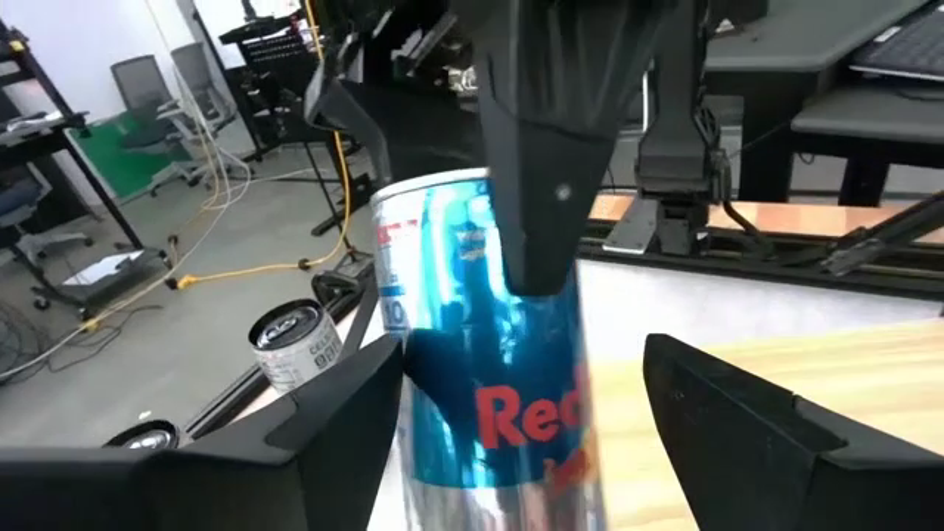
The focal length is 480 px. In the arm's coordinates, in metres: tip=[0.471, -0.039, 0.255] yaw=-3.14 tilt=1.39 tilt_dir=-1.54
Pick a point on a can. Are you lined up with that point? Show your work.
Can: pixel (487, 354)
Spot straight below the gripper: (520, 352)
Error right in the image ~ -0.007 m
Error up in the image ~ -0.002 m
Image right, in the arm's axes = (cos(yaw), sin(yaw)) = (cos(-3.14), sin(-3.14)) = (-1.000, -0.002)
Image up, in the arm's axes = (-sin(yaw), cos(yaw)) = (0.002, -1.000)
Move = error right * image right + error up * image up = -0.007 * (-1.000, -0.002) + (-0.002) * (0.002, -1.000) = (0.007, 0.002) m
Target = tip + move = (0.471, -0.039) + (0.007, 0.002) = (0.478, -0.037) m
Distance to move = sqrt(0.007**2 + 0.002**2) = 0.007 m
Lined up (within 0.02 m)? 0.007 < 0.02, so yes
